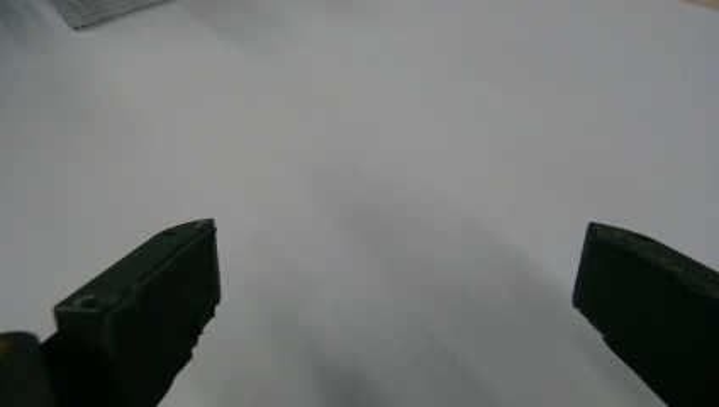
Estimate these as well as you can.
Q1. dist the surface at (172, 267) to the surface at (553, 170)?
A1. 6.9 in.

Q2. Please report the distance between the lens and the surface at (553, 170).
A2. 7.1 in.

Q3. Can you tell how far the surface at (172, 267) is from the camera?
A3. 2.8 in.

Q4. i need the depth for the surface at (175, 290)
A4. 2.8 in.

